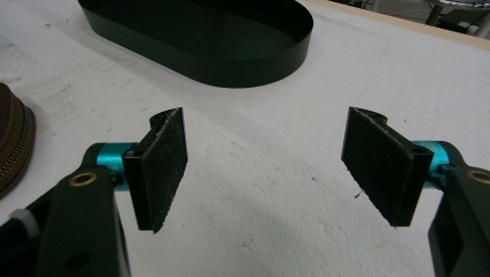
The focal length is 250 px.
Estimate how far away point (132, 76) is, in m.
0.243
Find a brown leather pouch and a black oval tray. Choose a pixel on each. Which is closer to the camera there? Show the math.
Brown leather pouch: pixel (17, 119), depth ≈ 17.7 cm
Black oval tray: pixel (234, 43), depth ≈ 28.2 cm
Compare the depths: 17.7 < 28.2
Closer: brown leather pouch
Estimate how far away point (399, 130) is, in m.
0.196
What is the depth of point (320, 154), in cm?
18.2
